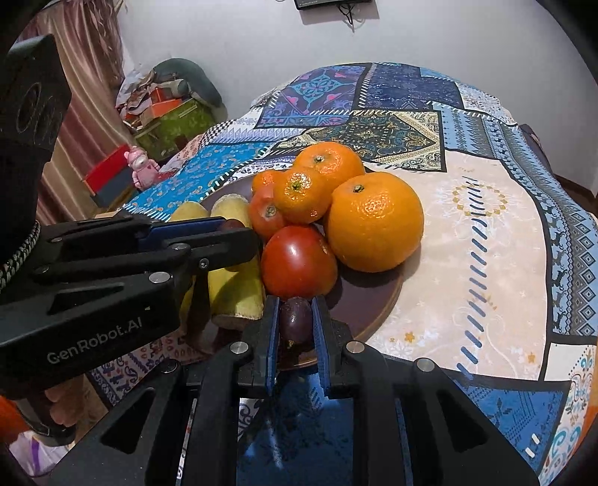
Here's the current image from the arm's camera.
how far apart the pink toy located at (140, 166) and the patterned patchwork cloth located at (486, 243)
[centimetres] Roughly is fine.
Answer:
107 centimetres
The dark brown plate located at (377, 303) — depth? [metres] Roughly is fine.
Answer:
0.13 metres
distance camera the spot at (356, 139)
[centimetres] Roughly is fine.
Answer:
31 centimetres
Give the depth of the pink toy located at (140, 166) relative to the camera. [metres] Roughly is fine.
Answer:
0.77 metres
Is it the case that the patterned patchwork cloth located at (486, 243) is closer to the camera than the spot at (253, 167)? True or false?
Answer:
true
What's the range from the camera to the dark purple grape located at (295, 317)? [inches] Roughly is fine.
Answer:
4 inches
